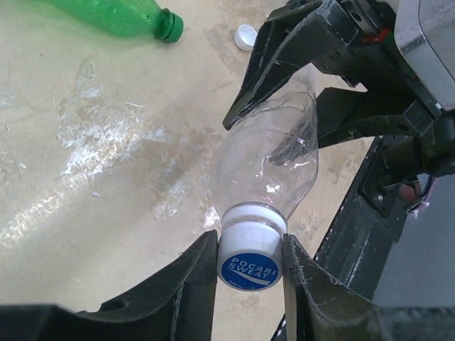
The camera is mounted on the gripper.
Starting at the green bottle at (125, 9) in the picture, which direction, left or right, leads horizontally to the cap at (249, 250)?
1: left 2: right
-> 2
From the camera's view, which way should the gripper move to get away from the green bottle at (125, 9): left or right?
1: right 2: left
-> 1
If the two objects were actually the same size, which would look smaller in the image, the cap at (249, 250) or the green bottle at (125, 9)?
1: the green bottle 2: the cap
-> 1
